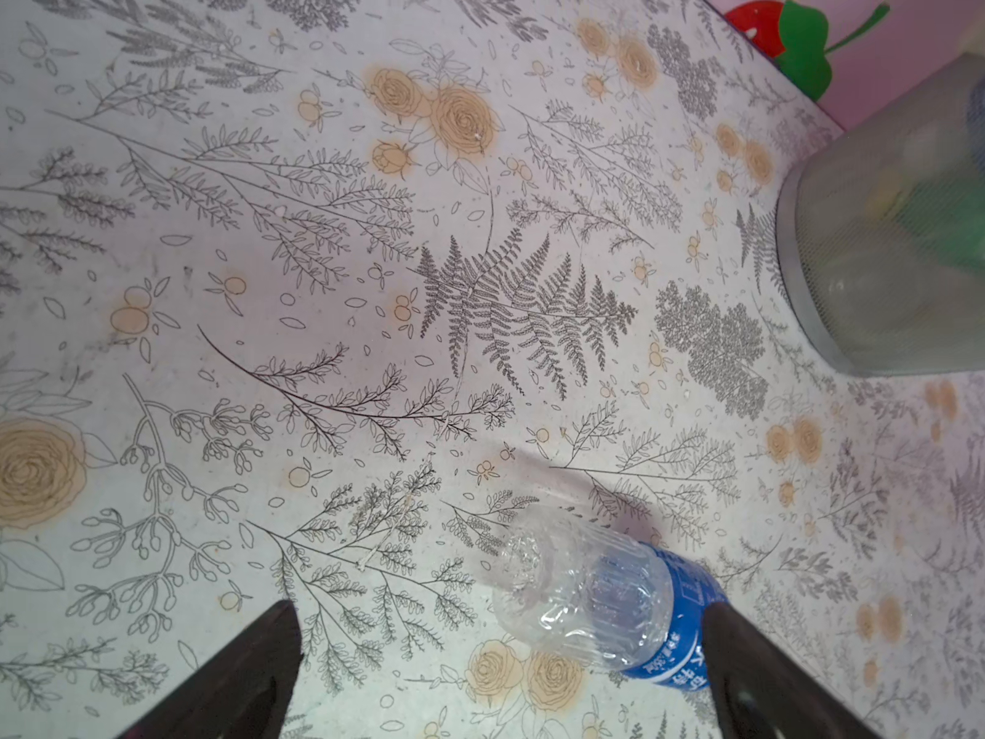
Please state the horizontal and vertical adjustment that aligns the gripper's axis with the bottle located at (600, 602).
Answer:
Right 4.4 cm and down 8.5 cm
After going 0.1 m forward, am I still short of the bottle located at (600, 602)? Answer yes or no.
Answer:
No
